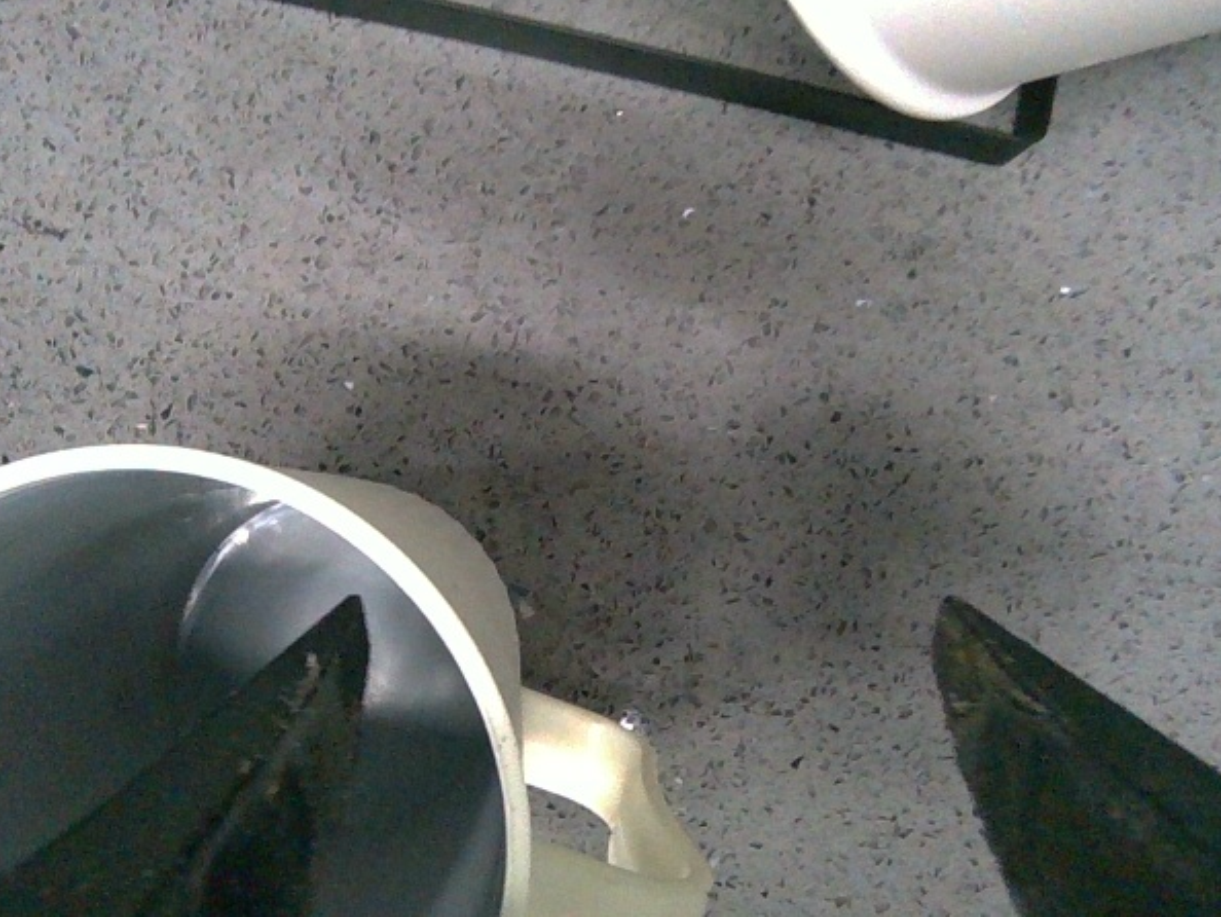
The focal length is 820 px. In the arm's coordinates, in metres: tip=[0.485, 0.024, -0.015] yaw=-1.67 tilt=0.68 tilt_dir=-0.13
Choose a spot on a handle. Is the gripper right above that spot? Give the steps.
Handle: at (578, 757)
Where the gripper would land: (593, 593)
Gap right in the picture ≈ -0.004 m
Gap up in the picture ≈ -0.028 m
Picture right, in the arm's axes = (cos(yaw), sin(yaw)) = (cos(-1.67), sin(-1.67)) = (-0.099, -0.995)
Picture up, in the arm's axes = (-sin(yaw), cos(yaw)) = (0.995, -0.099)
Move = gap right × picture right + gap up × picture up = -0.004 × (-0.099, -0.995) + (-0.028) × (0.995, -0.099) = (-0.027, 0.007) m
Goal = tip + move = (0.485, 0.024) + (-0.027, 0.007) = (0.458, 0.031) m
Distance to move = √((-0.027)² + 0.007²) = 0.028 m
Lined up (within 0.02 m)? 0.028 ≥ 0.02, so no
